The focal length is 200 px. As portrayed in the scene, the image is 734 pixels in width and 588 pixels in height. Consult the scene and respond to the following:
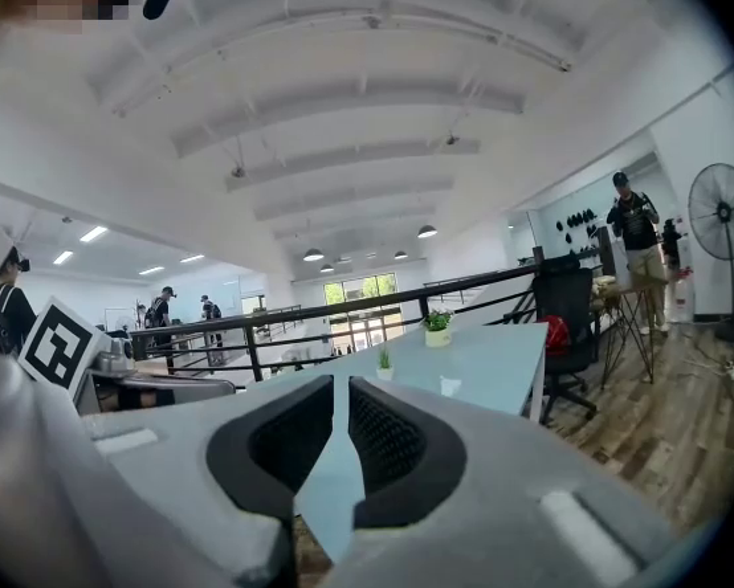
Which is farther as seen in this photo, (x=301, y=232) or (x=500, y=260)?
(x=301, y=232)

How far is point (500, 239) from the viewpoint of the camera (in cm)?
433.4

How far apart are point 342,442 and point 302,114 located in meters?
3.286

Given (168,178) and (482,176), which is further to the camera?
(482,176)

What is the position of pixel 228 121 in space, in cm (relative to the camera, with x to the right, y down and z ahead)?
(-183.1, -237.8, 177.2)

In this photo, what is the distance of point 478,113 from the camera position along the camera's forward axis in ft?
8.480

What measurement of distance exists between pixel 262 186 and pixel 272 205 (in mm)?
844

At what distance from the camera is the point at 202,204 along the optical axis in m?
2.714

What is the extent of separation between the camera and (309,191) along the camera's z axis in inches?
169.40

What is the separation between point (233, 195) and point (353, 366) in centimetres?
467.2

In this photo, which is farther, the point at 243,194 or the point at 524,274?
the point at 243,194

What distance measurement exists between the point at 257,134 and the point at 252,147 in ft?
1.088

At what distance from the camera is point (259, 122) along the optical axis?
1926mm

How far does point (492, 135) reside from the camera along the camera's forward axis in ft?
10.546

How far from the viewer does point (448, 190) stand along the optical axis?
17.140 ft

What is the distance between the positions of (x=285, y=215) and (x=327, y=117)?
286.3 centimetres

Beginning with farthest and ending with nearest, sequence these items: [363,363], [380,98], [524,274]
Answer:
[380,98], [524,274], [363,363]

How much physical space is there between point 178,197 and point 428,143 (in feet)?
15.794

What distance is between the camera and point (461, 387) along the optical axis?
540mm

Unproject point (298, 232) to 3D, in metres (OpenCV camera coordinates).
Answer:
(-2.076, -1.896, 5.732)

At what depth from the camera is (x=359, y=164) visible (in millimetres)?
3800

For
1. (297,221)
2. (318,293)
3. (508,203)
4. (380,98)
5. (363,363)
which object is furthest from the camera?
(318,293)

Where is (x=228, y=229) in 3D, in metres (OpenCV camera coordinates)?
(-3.059, -1.417, 3.684)
